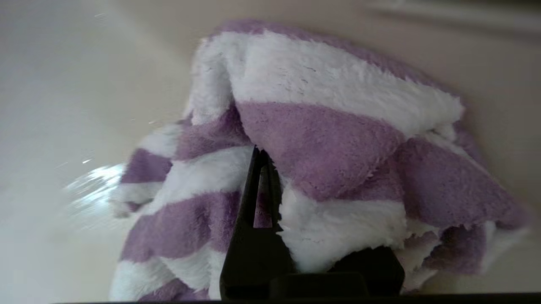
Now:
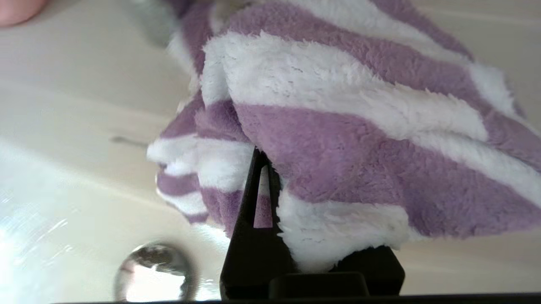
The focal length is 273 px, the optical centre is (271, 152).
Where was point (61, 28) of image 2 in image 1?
out of view
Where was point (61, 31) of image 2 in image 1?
out of view
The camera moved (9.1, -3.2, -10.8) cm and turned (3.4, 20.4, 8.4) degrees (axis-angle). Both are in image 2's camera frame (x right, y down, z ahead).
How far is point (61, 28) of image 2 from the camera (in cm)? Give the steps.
In image 1: out of view, so can't triangulate
Estimated depth ≈ 16.8 cm
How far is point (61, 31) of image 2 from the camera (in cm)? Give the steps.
In image 1: out of view, so can't triangulate
Estimated depth ≈ 16.8 cm
